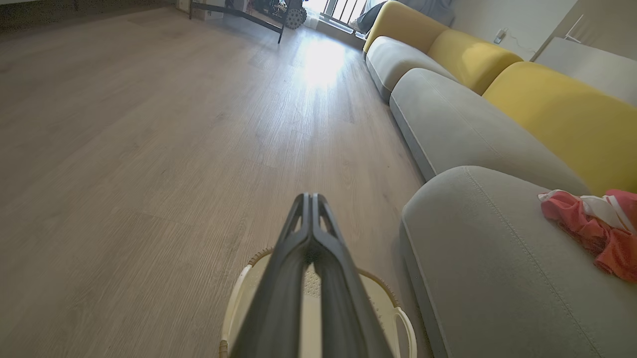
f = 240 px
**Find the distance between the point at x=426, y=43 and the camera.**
244.1 centimeters

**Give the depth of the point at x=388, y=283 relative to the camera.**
65.1 centimeters

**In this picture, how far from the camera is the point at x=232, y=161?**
79.6 centimeters

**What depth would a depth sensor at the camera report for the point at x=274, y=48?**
190.1 centimeters

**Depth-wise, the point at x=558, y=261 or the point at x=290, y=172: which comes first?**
the point at x=558, y=261

